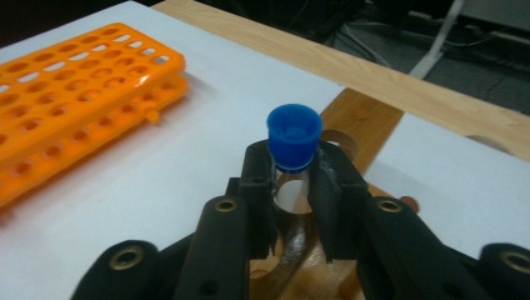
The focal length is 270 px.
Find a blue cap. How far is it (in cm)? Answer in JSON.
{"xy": [293, 120], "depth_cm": 7.2}
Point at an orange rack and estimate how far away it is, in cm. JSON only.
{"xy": [94, 84], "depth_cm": 22.7}
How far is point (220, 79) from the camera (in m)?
0.309
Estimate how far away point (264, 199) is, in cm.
7.2
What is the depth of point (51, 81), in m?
0.229
